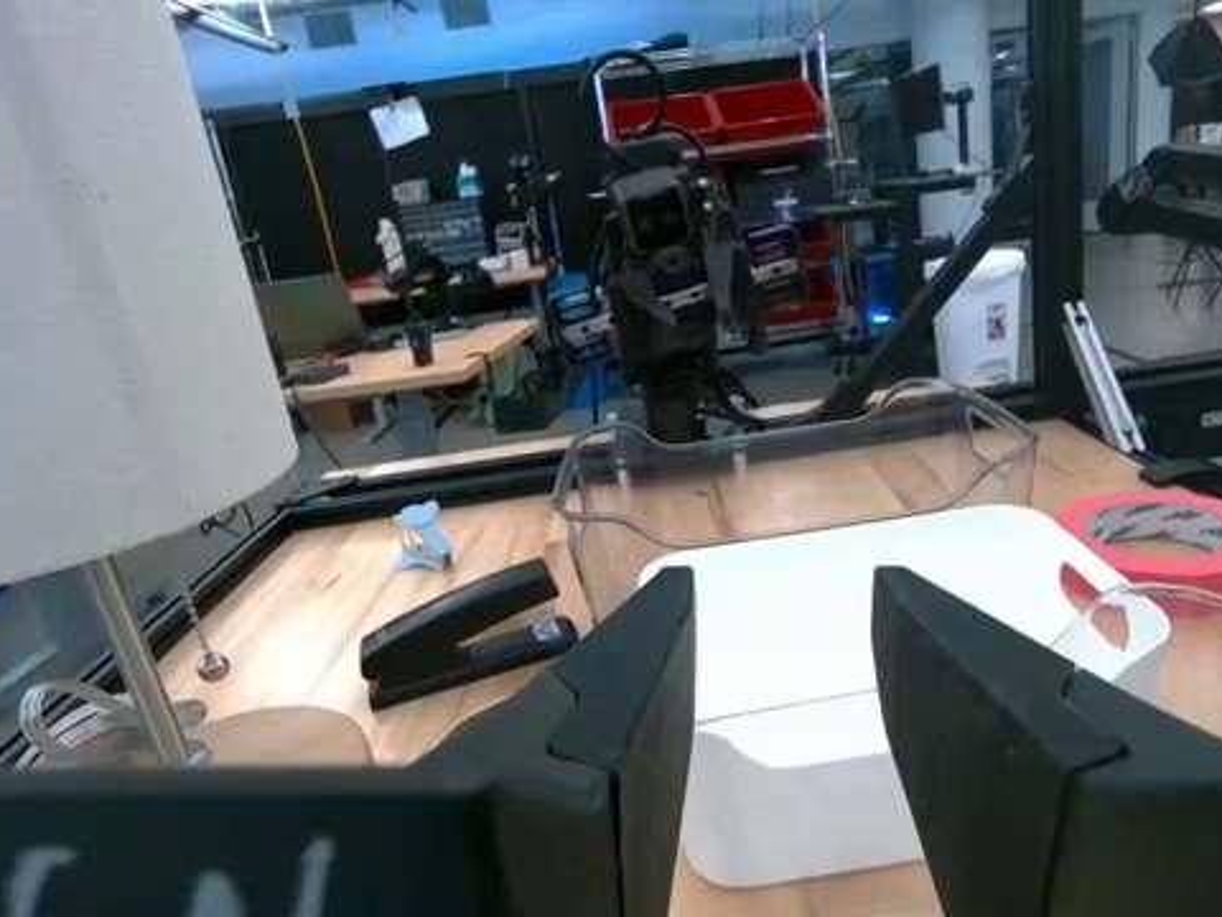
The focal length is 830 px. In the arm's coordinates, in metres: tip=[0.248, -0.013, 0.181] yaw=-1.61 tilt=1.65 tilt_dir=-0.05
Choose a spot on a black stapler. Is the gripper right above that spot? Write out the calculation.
Black stapler: pixel (421, 661)
Spot straight below the gripper: below the image
Error right in the image: about -0.202 m
Error up in the image: about 0.325 m
Image right, in the arm's axes = (cos(yaw), sin(yaw)) = (cos(-1.61), sin(-1.61)) = (-0.039, -0.999)
Image up, in the arm's axes = (-sin(yaw), cos(yaw)) = (0.999, -0.039)
Move = error right * image right + error up * image up = -0.202 * (-0.039, -0.999) + 0.325 * (0.999, -0.039) = (0.333, 0.189) m
Target = tip + move = (0.248, -0.013) + (0.333, 0.189) = (0.581, 0.176) m
Length of the move = sqrt(0.333^2 + 0.189^2) = 0.383 m
Lined up (within 0.02 m)? 0.383 >= 0.02, so no
